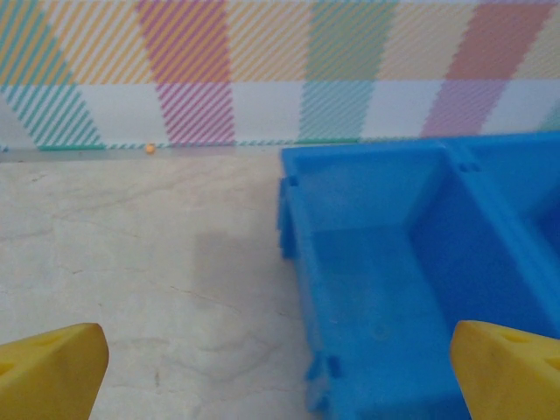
What depth does the camera see the surface at (456, 401) at?
Answer:
27.1 cm
What's the distance from my viewpoint to the surface at (49, 80)?
Answer:
37.6 cm
Can you tell if the surface at (36, 165) is more than 62 cm away from the camera? Yes or no?
Answer:
no
Let me know the depth of the surface at (262, 353).
Answer:
29.2 cm
What's the length of the vector from the surface at (248, 123) to the surface at (262, 353)?
Answer:
28.2 cm
The surface at (83, 181): more than 97 cm from the lens or not? Yes or no?
Answer:
no
